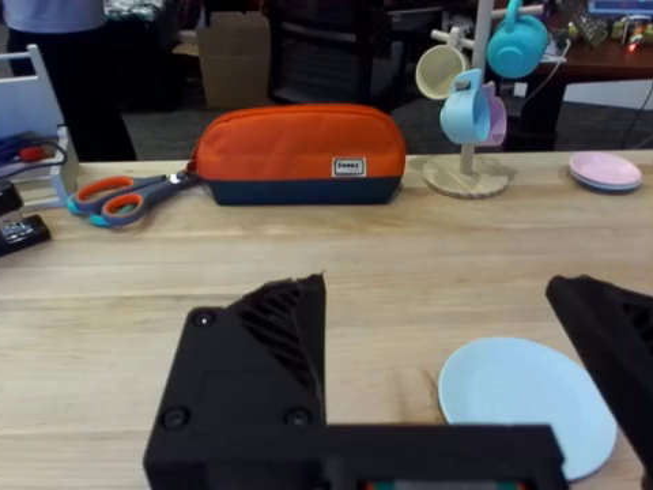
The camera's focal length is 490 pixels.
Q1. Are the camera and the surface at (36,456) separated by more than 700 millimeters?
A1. no

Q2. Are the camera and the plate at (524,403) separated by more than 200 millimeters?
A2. yes

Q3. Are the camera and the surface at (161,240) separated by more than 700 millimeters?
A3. no

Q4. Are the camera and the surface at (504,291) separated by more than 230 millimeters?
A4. yes

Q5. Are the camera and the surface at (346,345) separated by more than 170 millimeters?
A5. yes

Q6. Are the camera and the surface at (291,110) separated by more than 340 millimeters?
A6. yes

